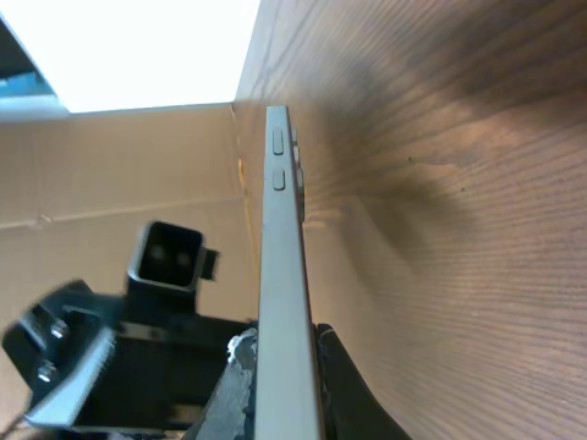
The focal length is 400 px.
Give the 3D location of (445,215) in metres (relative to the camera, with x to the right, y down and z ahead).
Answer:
(0.091, -0.003, 0.242)

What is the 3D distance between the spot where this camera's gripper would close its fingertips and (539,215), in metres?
0.147

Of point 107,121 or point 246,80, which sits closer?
point 246,80

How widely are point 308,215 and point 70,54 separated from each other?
0.495 m

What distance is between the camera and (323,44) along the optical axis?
37.5cm

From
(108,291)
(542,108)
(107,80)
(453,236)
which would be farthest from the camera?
(108,291)

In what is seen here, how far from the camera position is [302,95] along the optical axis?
1.473ft

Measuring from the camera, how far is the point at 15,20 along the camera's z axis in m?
0.546

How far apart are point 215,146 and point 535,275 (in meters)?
0.759

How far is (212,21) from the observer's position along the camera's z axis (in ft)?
1.988

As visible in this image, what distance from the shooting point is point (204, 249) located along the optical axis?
0.279 metres

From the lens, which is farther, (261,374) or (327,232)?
(327,232)

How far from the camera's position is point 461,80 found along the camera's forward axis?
0.213 m

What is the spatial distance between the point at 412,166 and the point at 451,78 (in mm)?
63

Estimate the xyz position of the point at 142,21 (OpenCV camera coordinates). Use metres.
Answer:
(-0.228, -0.300, 0.584)

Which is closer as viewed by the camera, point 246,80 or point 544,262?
point 544,262

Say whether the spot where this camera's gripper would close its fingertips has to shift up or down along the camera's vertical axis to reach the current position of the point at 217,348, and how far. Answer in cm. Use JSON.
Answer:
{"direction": "down", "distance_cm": 4.8}

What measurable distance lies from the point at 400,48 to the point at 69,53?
0.596 metres

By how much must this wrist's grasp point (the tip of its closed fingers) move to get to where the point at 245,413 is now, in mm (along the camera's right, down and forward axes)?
(-3, -5, -35)

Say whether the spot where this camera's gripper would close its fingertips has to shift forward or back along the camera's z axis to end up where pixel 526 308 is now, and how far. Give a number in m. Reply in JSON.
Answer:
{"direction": "forward", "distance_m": 0.100}

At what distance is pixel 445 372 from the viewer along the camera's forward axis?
26.4cm

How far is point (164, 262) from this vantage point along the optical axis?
0.261m

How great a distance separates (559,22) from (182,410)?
0.266 m

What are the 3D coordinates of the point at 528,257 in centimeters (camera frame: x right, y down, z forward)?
(10.9, 1.7, 18.9)

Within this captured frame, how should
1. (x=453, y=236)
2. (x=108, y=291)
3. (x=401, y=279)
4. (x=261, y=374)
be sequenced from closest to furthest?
(x=261, y=374) → (x=453, y=236) → (x=401, y=279) → (x=108, y=291)

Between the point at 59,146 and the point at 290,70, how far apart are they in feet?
1.831

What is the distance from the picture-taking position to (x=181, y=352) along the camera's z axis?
0.239 m
